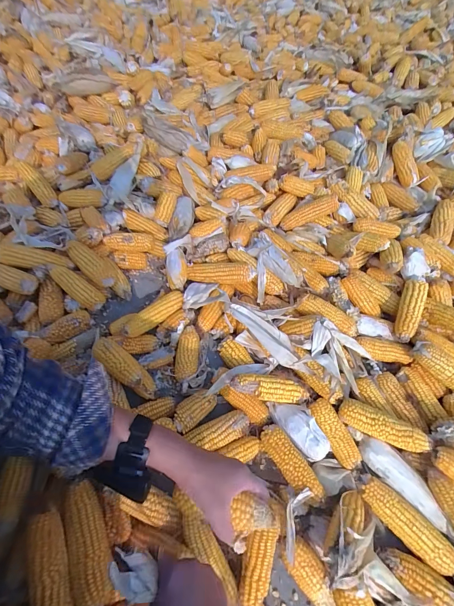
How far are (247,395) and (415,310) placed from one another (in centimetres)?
42.8

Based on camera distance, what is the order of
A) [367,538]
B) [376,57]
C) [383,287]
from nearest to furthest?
[367,538], [383,287], [376,57]

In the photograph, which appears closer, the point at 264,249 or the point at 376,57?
the point at 264,249

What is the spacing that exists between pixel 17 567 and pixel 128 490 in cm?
22.8

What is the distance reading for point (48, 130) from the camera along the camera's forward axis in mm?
1006

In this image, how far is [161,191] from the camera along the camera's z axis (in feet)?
2.68

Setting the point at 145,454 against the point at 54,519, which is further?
the point at 54,519

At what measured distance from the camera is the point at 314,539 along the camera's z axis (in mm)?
495

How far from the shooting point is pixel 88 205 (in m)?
0.81

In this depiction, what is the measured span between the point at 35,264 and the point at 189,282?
0.35 meters

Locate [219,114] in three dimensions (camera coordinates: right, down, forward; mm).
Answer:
(-27, -705, 1159)

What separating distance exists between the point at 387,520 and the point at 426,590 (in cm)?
9.3

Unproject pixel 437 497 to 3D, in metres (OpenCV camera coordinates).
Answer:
(0.361, 0.332, 0.529)

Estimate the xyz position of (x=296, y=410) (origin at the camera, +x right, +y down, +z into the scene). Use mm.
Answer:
(134, 209, 599)

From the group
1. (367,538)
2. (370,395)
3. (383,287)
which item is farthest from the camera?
(383,287)

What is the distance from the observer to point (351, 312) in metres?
0.68

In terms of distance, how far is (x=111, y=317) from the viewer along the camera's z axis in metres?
0.72

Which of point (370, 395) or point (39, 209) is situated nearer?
point (370, 395)

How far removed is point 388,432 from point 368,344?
196mm

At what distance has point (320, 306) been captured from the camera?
0.68m

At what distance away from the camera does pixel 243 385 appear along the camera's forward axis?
0.57 metres

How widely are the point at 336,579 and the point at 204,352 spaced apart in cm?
42.9

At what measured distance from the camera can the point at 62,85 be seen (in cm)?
112.6
